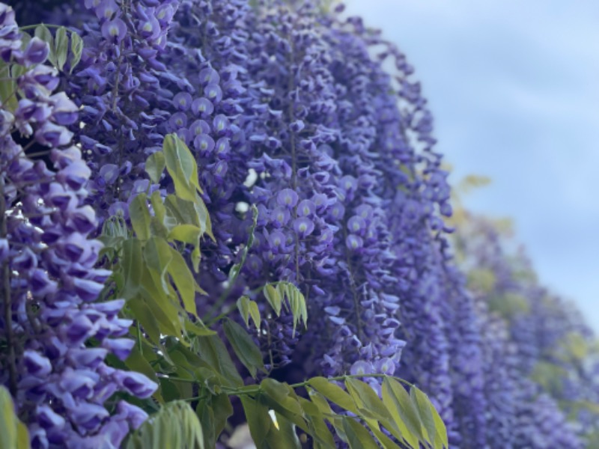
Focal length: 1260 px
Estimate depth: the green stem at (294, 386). Approximately 1.126 meters.
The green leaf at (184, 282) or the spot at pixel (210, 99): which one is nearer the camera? I'd say the green leaf at (184, 282).
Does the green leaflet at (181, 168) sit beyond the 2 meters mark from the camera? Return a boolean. False
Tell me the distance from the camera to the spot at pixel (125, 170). Approximately 1.176 meters.
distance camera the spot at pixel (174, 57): 1.353 meters, roughly.
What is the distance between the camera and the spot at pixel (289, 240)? 1.264 meters from the camera.
